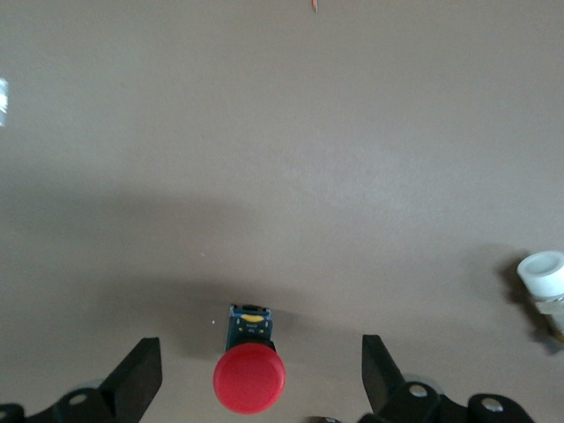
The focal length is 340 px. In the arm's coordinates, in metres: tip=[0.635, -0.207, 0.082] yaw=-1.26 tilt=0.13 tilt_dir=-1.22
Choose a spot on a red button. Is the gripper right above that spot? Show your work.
Red button: at (249, 377)
Spot straight below the gripper: (255, 290)
Offset right in the picture: about -0.007 m
Offset up in the picture: about -0.023 m
Picture right, in the arm's axes = (cos(yaw), sin(yaw)) = (cos(-1.26), sin(-1.26)) = (0.306, -0.952)
Picture up, in the arm's axes = (-sin(yaw), cos(yaw)) = (0.952, 0.306)
Move = offset right * picture right + offset up * picture up = -0.007 * (0.306, -0.952) + (-0.023) * (0.952, 0.306) = (-0.024, 0.000) m
New position = tip + move = (0.635, -0.207) + (-0.024, 0.000) = (0.611, -0.207) m
Distance to move = sqrt((-0.024)^2 + 0.000^2) = 0.024 m
Lined up (within 0.02 m)? 0.024 >= 0.02, so no
